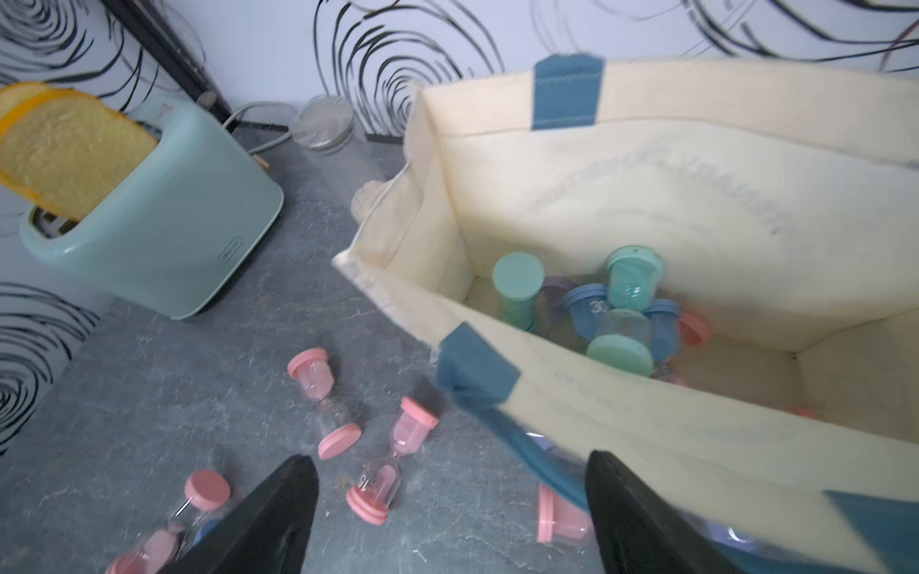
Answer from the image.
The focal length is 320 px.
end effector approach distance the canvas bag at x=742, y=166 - 0.138 metres.
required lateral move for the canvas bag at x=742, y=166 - Right.
